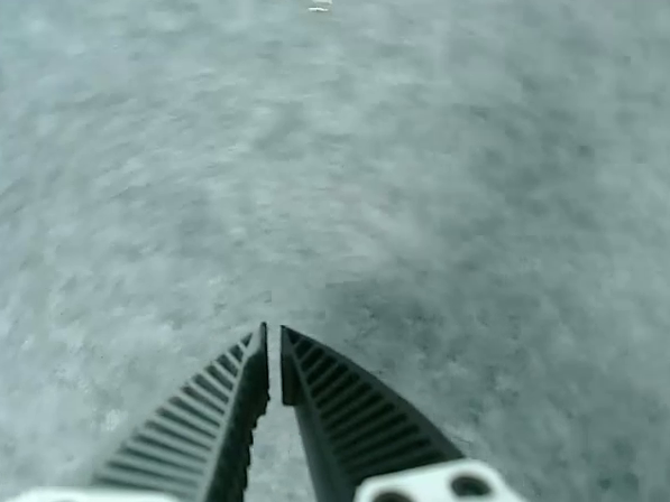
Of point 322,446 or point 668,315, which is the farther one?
point 668,315

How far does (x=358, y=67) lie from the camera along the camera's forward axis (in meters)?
0.171

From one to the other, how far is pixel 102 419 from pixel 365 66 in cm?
14.2

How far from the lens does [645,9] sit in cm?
18.0

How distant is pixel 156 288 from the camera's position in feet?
0.529

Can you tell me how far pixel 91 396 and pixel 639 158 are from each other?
19.6 centimetres

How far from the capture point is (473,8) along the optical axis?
0.175 m

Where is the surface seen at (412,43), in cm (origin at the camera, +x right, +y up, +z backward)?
(2.6, 7.0, -17.3)

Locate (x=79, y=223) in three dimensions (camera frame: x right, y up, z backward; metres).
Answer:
(-0.082, 0.009, -0.162)

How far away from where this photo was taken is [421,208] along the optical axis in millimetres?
168

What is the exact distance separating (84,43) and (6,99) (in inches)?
1.23

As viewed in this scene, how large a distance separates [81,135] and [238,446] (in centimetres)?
12.0

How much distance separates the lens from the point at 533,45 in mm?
176

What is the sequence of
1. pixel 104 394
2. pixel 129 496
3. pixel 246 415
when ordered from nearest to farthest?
pixel 129 496 → pixel 246 415 → pixel 104 394

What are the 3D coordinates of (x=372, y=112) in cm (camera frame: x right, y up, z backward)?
(1.2, 4.6, -17.0)

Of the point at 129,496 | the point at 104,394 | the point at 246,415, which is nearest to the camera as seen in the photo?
the point at 129,496

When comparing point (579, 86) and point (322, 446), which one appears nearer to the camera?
point (322, 446)

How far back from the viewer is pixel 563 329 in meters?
0.168

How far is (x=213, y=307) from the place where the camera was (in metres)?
0.162

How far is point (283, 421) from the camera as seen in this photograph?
160 mm

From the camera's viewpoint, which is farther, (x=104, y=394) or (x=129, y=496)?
(x=104, y=394)

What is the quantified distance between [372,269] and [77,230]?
96 mm

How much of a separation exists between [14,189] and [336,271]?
10.7 centimetres
